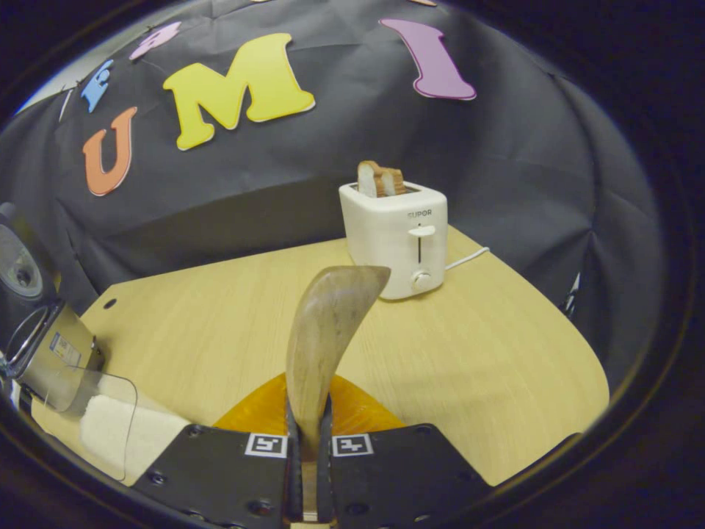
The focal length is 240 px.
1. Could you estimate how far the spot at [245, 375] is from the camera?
It's about 9.5 inches away.
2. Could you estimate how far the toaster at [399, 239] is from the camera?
It's about 11.5 inches away.
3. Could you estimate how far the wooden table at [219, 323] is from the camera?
It's about 13.4 inches away.
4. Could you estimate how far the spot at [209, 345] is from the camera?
It's about 11.5 inches away.
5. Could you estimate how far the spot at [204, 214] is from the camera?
It's about 19.6 inches away.
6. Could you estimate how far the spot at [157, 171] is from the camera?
It's about 17.0 inches away.
